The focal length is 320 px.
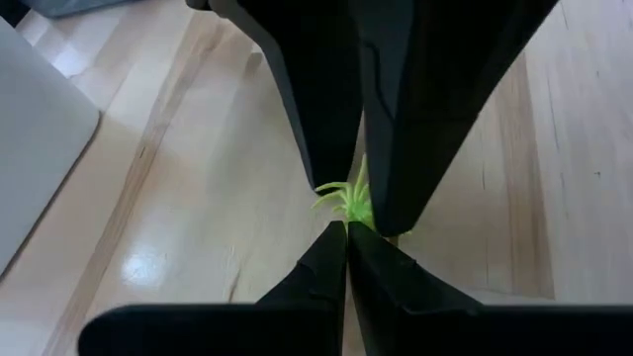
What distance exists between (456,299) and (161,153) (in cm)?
14.7

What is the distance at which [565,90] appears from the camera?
114mm

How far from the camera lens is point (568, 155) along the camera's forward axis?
0.340 feet

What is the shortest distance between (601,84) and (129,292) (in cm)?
19.2

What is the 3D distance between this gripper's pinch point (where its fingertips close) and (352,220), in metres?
0.006

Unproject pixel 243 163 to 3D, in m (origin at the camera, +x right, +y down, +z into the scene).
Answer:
(-0.033, -0.008, 0.140)

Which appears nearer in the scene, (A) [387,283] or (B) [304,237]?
(A) [387,283]

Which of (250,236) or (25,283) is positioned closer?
(250,236)

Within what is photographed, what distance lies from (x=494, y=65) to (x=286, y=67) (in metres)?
0.06

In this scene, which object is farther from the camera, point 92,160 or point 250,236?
point 92,160

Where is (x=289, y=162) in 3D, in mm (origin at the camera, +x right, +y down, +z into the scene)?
(-12, -8, 133)

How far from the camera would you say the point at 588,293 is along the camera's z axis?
86 millimetres

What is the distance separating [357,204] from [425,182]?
0.03 meters

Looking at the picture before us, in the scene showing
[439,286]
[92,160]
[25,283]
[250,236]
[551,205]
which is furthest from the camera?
[92,160]

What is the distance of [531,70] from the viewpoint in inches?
4.77

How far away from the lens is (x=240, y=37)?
183 mm

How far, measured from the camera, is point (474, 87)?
0.231 ft

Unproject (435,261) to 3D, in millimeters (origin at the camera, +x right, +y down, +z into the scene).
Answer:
(37, 25, 100)

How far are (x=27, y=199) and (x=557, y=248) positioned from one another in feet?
0.72

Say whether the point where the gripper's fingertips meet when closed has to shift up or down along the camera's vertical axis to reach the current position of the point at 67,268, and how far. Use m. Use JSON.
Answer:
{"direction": "down", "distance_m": 0.020}

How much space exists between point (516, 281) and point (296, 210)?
2.95 inches

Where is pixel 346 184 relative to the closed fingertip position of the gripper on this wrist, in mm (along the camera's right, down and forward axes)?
(0, -18, 10)

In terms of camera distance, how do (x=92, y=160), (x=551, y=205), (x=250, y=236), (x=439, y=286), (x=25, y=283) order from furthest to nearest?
(x=92, y=160) > (x=25, y=283) > (x=250, y=236) > (x=551, y=205) > (x=439, y=286)

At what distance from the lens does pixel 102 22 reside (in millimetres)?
241

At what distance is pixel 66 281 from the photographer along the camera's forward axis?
0.14 meters

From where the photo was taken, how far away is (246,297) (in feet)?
0.37

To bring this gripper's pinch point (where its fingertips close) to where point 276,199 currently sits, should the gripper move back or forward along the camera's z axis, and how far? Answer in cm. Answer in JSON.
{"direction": "forward", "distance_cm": 1.8}
